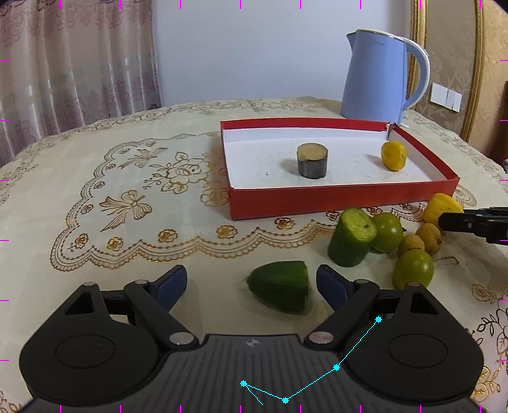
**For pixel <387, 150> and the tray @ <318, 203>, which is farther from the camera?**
Pixel <387, 150>

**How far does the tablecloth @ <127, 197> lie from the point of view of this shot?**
247 millimeters

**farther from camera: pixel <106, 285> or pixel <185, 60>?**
Pixel <185, 60>

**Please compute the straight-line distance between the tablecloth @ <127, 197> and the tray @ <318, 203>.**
209 millimeters

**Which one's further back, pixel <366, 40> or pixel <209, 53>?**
Pixel <209, 53>

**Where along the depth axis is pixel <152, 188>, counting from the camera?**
259 millimeters

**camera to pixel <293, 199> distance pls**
212 millimeters

